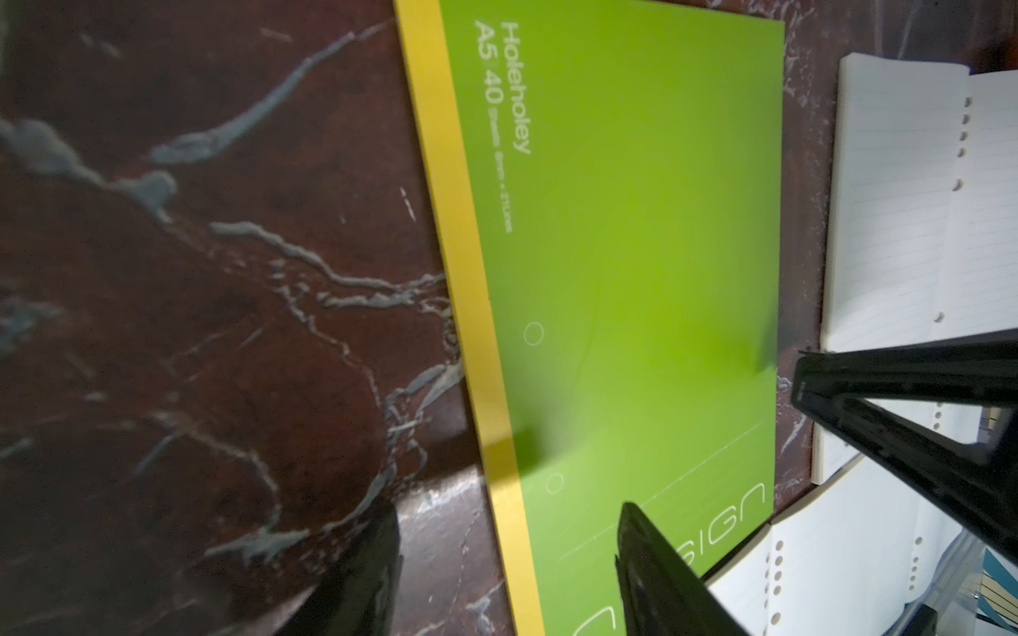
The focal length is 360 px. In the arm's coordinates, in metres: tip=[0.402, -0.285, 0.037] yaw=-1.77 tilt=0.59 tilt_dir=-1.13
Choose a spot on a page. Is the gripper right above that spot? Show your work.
Page: pixel (899, 100)
Where the gripper would land: (484, 487)
Error right in the image ≈ 0.240 m
Error up in the image ≈ 0.144 m
Image right, in the arm's axes = (cos(yaw), sin(yaw)) = (cos(-1.77), sin(-1.77)) = (-0.198, -0.980)
Image up, in the arm's axes = (-sin(yaw), cos(yaw)) = (0.980, -0.198)
Move = error right * image right + error up * image up = 0.240 * (-0.198, -0.980) + 0.144 * (0.980, -0.198) = (0.094, -0.264) m
Target = tip + move = (0.402, -0.285) + (0.094, -0.264) = (0.496, -0.549) m
Distance to move = sqrt(0.094^2 + (-0.264)^2) = 0.280 m
Lined up (within 0.02 m)? 0.280 >= 0.02, so no
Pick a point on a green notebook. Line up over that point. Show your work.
Green notebook: pixel (599, 113)
Where the gripper would land: (484, 487)
Error right in the image ≈ 0.039 m
Error up in the image ≈ 0.106 m
Image right, in the arm's axes = (cos(yaw), sin(yaw)) = (cos(-1.77), sin(-1.77)) = (-0.198, -0.980)
Image up, in the arm's axes = (-sin(yaw), cos(yaw)) = (0.980, -0.198)
Move = error right * image right + error up * image up = 0.039 * (-0.198, -0.980) + 0.106 * (0.980, -0.198) = (0.096, -0.059) m
Target = tip + move = (0.402, -0.285) + (0.096, -0.059) = (0.498, -0.344) m
Distance to move = sqrt(0.096^2 + (-0.059)^2) = 0.113 m
Lined up already (within 0.02 m)? 0.113 >= 0.02, so no
